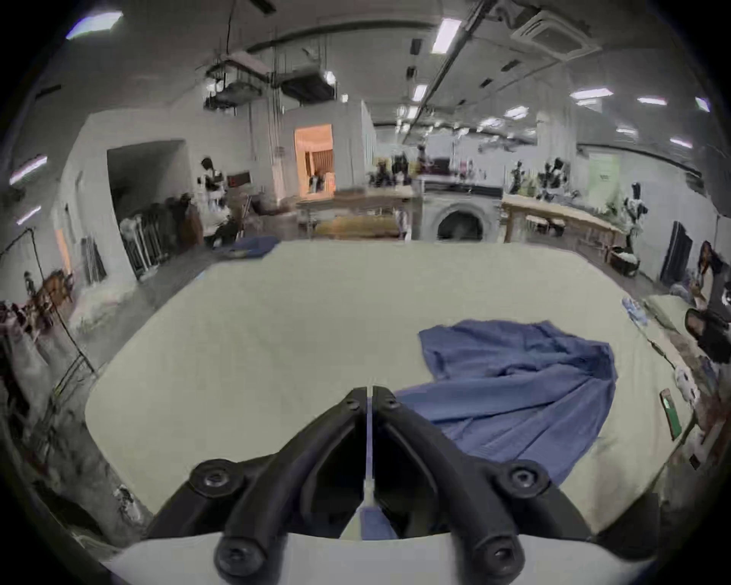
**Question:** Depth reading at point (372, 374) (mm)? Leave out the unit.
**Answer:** 366

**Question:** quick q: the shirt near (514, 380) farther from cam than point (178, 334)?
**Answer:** No

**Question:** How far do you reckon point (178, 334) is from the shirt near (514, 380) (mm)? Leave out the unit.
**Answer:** 785

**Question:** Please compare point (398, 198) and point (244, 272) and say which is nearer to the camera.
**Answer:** point (244, 272)

